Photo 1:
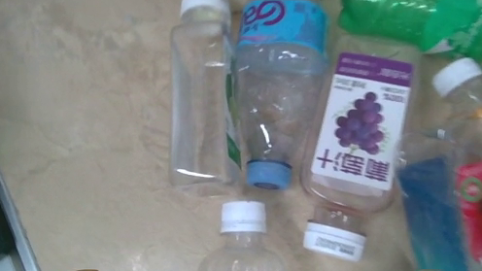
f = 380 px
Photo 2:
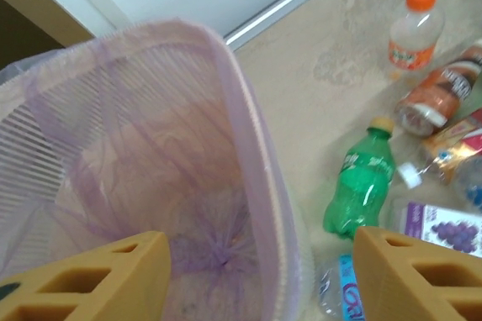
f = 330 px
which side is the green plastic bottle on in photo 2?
right
